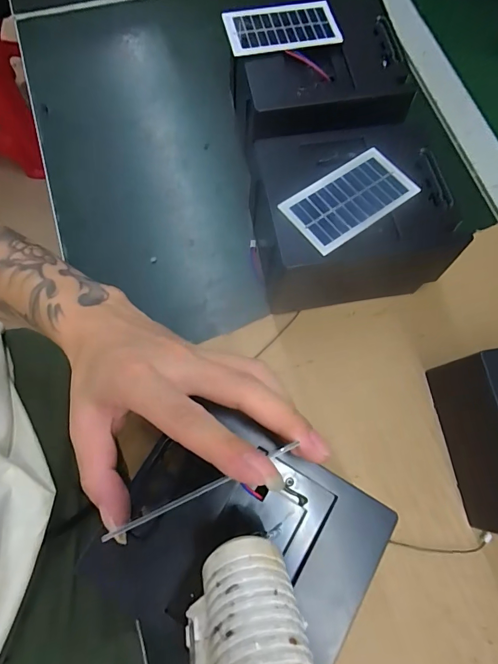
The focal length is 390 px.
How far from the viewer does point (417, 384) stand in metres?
0.316

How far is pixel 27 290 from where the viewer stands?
274 millimetres

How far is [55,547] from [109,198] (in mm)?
372

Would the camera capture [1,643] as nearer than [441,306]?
No

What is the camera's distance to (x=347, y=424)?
0.305m

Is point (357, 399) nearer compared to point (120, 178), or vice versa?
point (357, 399)

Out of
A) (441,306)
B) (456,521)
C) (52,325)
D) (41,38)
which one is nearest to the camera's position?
(52,325)

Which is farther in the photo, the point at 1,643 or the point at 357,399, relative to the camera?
the point at 1,643

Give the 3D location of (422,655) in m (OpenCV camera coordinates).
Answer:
(0.117, 0.218, 0.261)

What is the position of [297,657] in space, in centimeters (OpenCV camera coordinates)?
(1.7, 11.7, 13.9)

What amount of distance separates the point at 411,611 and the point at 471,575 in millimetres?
50

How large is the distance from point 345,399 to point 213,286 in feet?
0.483

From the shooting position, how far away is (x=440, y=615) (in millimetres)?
268

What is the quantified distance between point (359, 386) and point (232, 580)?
0.623ft

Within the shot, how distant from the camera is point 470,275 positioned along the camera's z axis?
340mm

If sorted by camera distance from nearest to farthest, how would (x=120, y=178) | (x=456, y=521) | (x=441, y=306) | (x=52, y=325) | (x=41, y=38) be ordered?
(x=52, y=325) < (x=456, y=521) < (x=441, y=306) < (x=120, y=178) < (x=41, y=38)

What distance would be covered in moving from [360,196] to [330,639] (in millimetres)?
269

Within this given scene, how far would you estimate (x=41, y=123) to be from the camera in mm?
384

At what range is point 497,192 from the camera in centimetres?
37.3

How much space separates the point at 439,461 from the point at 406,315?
118 millimetres

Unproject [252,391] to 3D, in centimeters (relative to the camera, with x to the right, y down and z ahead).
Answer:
(0.2, 3.0, 19.7)

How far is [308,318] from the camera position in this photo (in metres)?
0.325

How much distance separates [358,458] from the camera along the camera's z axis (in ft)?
0.971
